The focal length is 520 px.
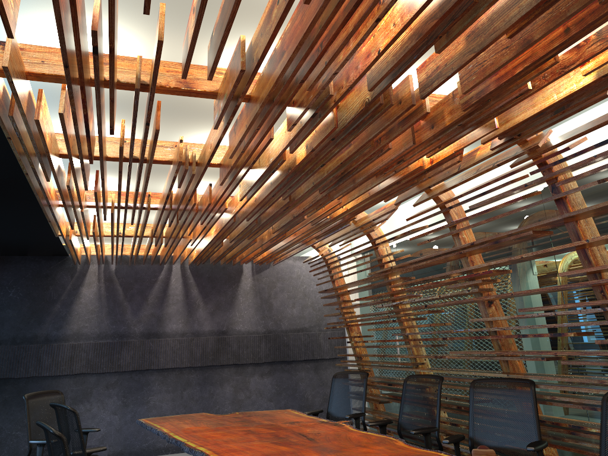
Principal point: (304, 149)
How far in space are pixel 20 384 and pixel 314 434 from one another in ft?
17.4

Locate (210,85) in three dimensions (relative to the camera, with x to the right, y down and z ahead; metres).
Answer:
(-0.59, -0.40, 3.26)

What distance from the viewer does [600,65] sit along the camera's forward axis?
280 centimetres

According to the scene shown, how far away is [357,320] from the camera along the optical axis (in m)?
7.06

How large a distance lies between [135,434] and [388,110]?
23.3 feet

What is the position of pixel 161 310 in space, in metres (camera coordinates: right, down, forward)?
(-2.35, 2.65, 8.60)

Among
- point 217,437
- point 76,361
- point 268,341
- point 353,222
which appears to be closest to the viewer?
point 217,437

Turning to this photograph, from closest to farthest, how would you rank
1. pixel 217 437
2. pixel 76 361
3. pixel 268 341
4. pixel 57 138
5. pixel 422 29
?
pixel 422 29 < pixel 57 138 < pixel 217 437 < pixel 76 361 < pixel 268 341

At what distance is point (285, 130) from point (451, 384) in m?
3.56

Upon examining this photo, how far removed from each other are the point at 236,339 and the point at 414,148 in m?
6.17

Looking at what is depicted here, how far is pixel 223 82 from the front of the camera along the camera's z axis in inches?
123

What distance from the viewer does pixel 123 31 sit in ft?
11.2

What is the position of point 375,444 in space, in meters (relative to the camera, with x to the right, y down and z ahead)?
(0.56, 2.30, 4.07)

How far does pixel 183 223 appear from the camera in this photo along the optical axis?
232 inches

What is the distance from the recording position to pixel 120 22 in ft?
10.9

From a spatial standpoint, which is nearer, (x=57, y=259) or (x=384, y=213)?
(x=384, y=213)

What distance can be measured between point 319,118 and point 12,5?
1770 millimetres

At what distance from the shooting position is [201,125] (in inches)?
194

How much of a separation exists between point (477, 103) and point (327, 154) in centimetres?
117

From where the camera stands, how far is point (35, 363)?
777 centimetres

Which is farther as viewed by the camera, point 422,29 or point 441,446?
point 441,446

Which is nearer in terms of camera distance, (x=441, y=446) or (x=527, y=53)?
(x=527, y=53)

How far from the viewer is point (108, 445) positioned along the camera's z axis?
7732 mm
